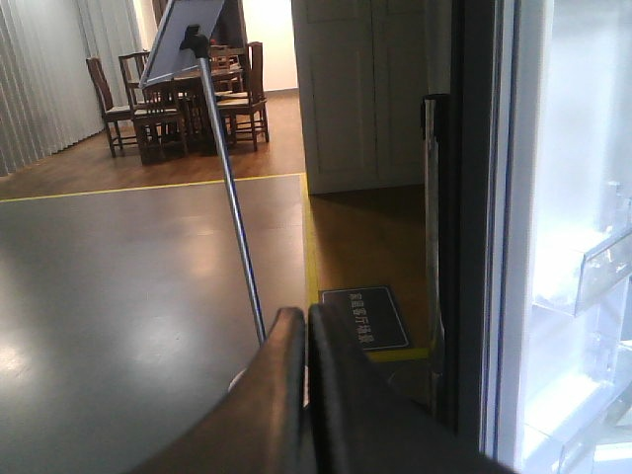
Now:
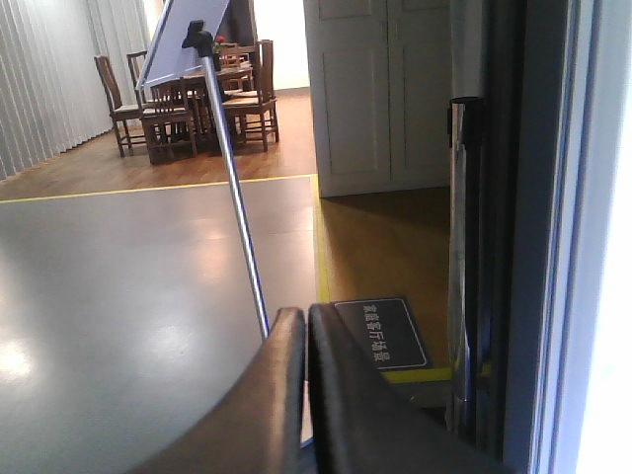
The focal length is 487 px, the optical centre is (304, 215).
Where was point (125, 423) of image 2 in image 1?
[125, 403]
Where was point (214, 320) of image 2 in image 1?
[208, 309]
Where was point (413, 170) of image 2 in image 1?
[398, 168]
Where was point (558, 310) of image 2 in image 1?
[496, 263]
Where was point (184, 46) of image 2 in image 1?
[181, 49]
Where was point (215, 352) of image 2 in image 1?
[209, 338]
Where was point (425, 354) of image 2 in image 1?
[406, 335]
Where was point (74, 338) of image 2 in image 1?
[72, 328]
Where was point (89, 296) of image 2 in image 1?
[85, 289]
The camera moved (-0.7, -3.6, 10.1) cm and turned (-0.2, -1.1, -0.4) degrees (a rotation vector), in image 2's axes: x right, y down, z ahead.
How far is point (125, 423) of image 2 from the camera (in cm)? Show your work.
Same point in image 1: (125, 403)
Lens distortion: small
Without the rotation = (125, 403) rotated by (0.2, 1.1, 0.4) degrees = (134, 399)
Shift in y = 399 − 423 = -24 px
Pixels from centre = 399 − 215 = 184 px
Depth = (focal length × move down − pixels from centre × move ahead) / shift = (487 × (-3.6) − 184 × 10.1) / (-24) = (-1753.2 − 1858.4) / (-24) = -3611.6 / (-24) = 150.5 cm
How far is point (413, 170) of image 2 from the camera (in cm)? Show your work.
Same point in image 1: (398, 168)
Lens distortion: small
Without the rotation = (398, 168) rotated by (0.2, 1.1, 0.4) degrees = (408, 167)
Shift in x = 408 − 413 = -5 px, too small to triangulate
Depth by eye ≈ 319.8 cm
